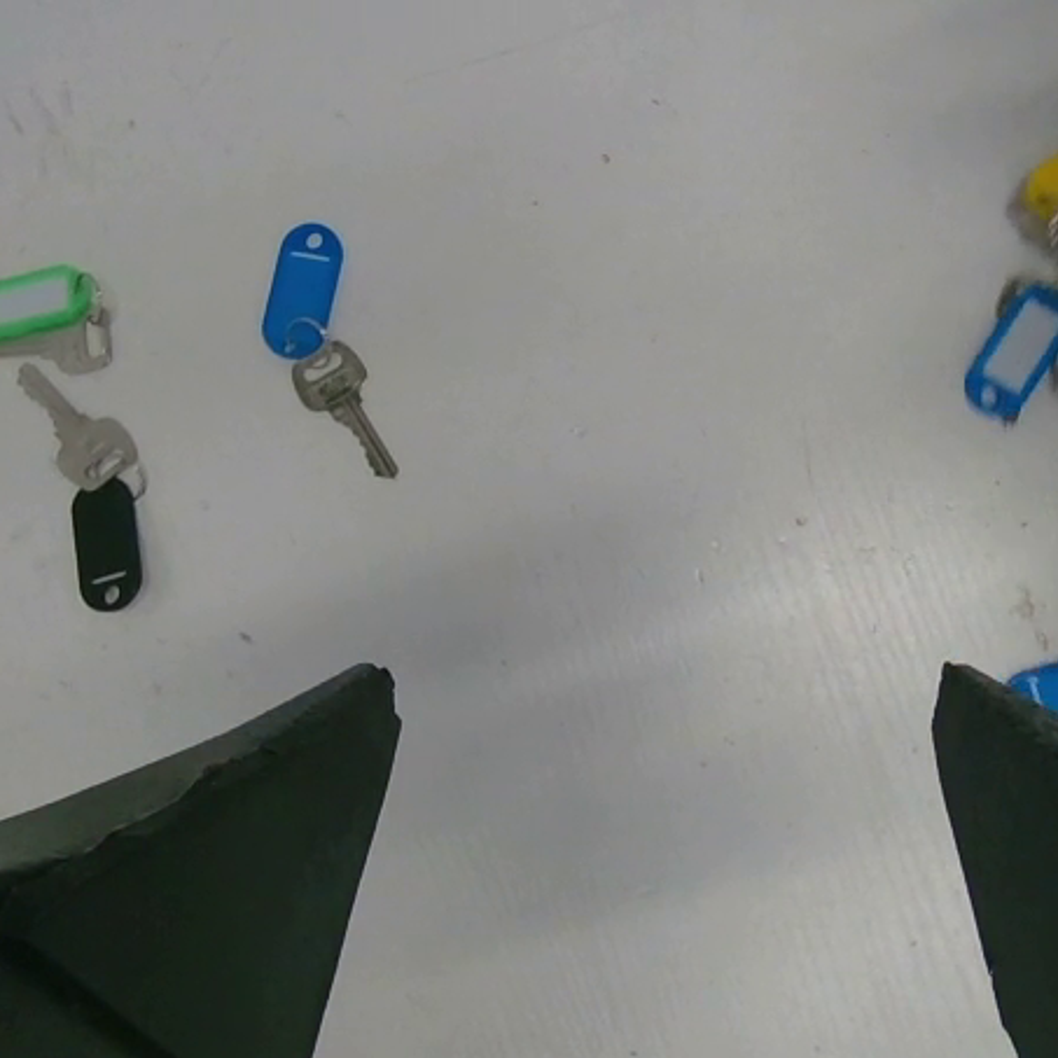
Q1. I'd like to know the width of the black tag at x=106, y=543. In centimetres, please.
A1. 2.2 centimetres

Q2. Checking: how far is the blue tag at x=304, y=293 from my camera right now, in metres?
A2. 0.318 metres

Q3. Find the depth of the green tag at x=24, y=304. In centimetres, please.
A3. 31.6 centimetres

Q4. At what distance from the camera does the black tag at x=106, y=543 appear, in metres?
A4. 0.308 metres

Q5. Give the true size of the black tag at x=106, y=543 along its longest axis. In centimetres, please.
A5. 4.4 centimetres

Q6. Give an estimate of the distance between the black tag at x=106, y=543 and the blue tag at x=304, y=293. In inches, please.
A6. 4.3 inches

